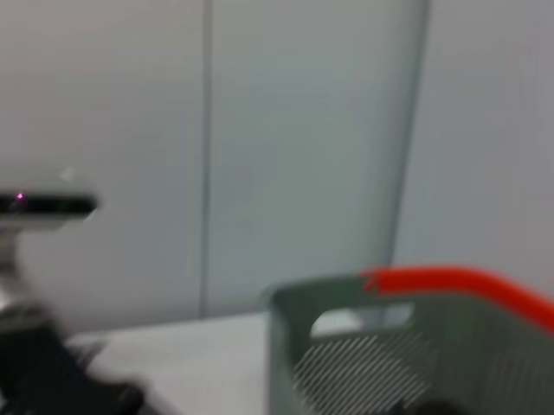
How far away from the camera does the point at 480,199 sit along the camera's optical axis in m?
0.645

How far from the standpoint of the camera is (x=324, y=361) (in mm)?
496

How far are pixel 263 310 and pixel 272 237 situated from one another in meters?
0.115

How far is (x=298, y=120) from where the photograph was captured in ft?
2.448

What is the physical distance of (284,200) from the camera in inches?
30.60

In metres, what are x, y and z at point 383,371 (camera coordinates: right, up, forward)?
(0.101, -0.163, 0.531)

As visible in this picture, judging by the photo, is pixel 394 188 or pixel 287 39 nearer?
pixel 287 39

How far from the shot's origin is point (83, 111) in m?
0.636

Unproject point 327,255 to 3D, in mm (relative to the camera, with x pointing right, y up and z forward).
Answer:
(72, -72, 834)

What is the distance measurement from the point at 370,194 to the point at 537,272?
0.317 metres

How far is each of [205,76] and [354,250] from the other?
1.197ft

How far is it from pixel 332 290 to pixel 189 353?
10.62 inches

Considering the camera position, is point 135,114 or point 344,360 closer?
point 344,360

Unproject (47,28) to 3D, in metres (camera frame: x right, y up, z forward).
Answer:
(-0.265, 0.206, 0.596)

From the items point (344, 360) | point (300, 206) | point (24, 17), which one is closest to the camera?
point (344, 360)

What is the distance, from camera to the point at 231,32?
2.207 feet

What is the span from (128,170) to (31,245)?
15.0 cm

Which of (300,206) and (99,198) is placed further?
(300,206)

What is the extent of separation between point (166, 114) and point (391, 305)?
0.371m

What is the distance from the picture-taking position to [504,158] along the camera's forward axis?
23.90 inches

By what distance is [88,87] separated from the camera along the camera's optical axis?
24.80 inches

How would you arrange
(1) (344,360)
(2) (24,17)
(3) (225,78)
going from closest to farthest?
(1) (344,360)
(2) (24,17)
(3) (225,78)

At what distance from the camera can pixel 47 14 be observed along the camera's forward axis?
23.31 inches
